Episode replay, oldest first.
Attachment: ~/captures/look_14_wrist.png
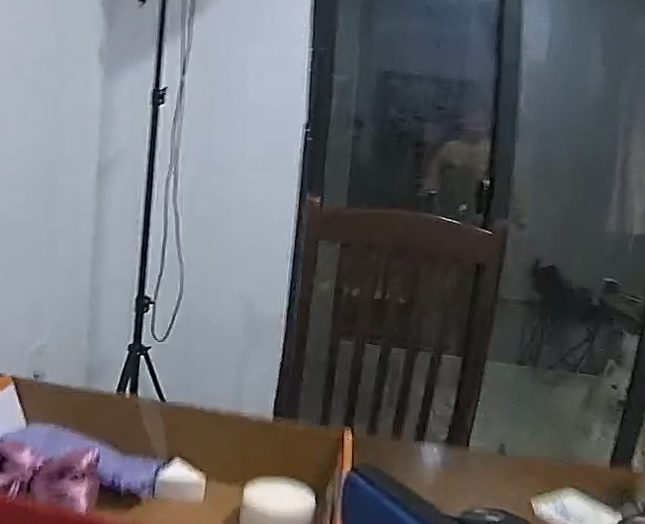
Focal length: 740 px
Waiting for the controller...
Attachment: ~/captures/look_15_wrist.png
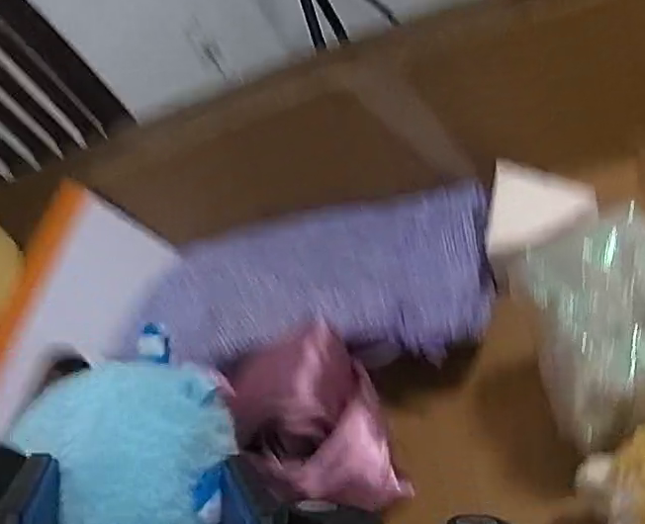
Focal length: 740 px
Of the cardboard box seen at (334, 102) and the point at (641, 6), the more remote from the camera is the cardboard box seen at (334, 102).
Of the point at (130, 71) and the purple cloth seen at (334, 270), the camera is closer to the purple cloth seen at (334, 270).
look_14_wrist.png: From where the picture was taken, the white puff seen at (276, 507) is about 0.6m away.
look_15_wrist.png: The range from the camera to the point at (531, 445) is 0.2m.
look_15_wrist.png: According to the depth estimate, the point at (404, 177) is 0.3m from the camera.
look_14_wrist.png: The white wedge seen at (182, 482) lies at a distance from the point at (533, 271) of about 1.8m.
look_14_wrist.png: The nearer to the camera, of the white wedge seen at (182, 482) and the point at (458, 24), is the white wedge seen at (182, 482).
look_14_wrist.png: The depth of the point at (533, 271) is 2.3m.
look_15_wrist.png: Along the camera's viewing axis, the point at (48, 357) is 0.3m out.
